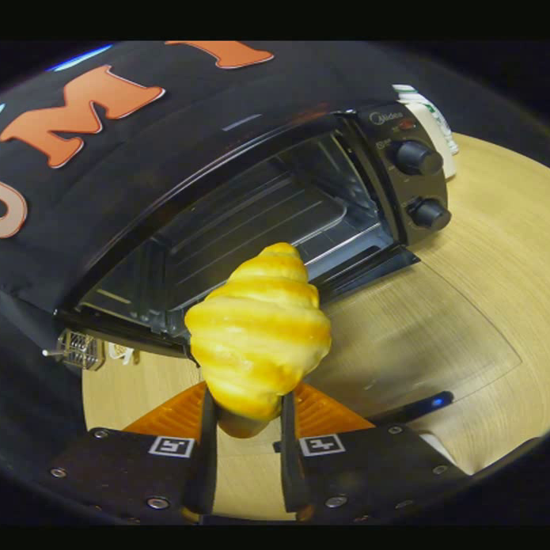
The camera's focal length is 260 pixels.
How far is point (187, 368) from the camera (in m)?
0.35
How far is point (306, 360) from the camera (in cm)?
11.1
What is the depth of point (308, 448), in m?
0.07
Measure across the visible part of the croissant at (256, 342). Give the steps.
Physical size ≈ 6.5 cm
Edges: (199, 367), (325, 313)
Apparent size = sqrt((325 - 199)^2 + (367 - 313)^2) = 137 px
